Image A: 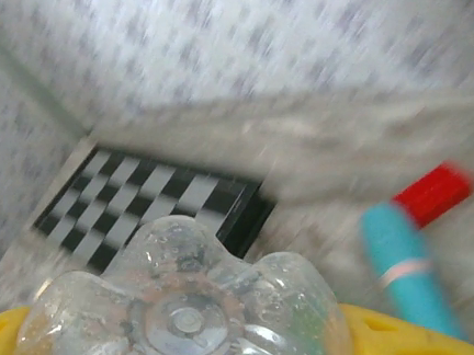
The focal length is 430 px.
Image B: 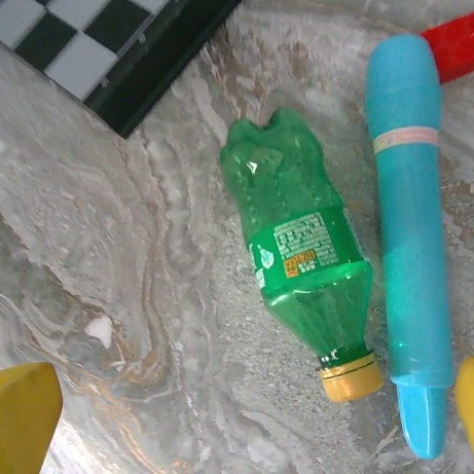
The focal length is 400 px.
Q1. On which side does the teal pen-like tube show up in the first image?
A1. right

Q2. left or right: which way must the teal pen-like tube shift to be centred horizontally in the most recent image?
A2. left

